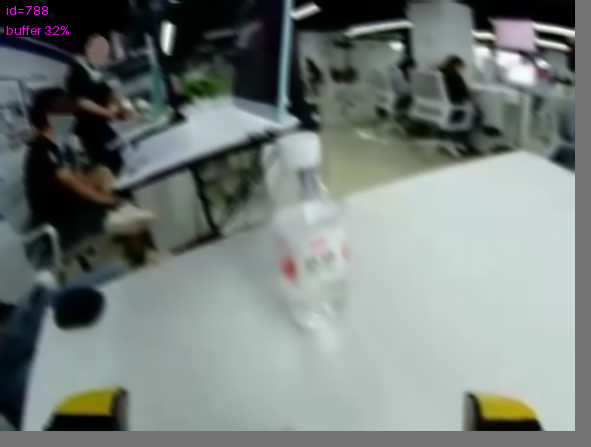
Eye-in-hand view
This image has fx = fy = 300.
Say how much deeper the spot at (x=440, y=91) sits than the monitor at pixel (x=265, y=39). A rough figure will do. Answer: 1.9 m
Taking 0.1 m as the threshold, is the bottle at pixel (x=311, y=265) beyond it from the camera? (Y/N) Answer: Y
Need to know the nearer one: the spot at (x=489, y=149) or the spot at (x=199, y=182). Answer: the spot at (x=199, y=182)
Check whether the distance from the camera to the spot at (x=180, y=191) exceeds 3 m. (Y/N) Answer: N
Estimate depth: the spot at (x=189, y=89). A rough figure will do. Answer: 2.5 m
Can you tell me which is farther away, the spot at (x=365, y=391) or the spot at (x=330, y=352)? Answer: the spot at (x=330, y=352)
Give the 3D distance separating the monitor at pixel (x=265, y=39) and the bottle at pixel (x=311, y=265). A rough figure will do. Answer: 0.4 m
